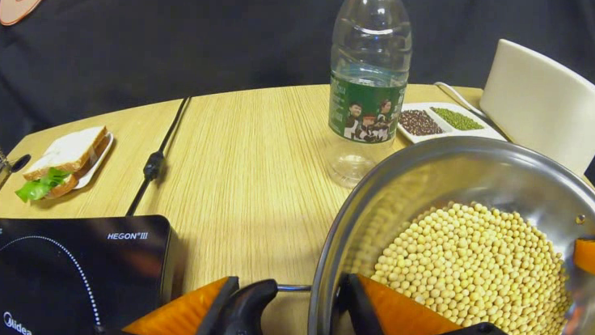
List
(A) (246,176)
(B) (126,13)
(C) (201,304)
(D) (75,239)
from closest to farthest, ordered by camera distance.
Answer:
(C) (201,304) < (D) (75,239) < (A) (246,176) < (B) (126,13)

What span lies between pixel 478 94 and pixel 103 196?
0.72m

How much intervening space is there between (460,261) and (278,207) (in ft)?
0.53

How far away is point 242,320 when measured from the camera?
0.317 ft

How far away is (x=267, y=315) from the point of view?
0.491 ft

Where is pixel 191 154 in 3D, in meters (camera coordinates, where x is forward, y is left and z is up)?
(0.290, 0.127, 0.017)

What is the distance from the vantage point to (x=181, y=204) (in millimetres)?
226

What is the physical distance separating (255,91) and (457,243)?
0.41m

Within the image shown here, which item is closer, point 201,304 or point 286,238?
point 201,304

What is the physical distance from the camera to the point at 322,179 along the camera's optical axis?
9.76 inches

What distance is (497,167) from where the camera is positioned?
0.17 meters

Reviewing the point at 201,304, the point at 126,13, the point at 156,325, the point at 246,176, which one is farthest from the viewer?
the point at 126,13

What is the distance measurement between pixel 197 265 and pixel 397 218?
0.16 meters

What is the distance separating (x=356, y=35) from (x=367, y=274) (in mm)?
178

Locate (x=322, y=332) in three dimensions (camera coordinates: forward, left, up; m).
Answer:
(0.087, -0.011, -0.078)

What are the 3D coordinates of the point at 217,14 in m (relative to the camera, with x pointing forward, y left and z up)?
(0.353, 0.133, 0.298)

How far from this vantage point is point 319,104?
395 millimetres

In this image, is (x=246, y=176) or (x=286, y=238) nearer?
(x=286, y=238)

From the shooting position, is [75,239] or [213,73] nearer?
[75,239]

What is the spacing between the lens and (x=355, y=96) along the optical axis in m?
0.17

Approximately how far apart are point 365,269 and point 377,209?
4.8 cm

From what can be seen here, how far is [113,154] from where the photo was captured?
30.1 cm

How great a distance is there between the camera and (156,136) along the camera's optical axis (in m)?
0.33
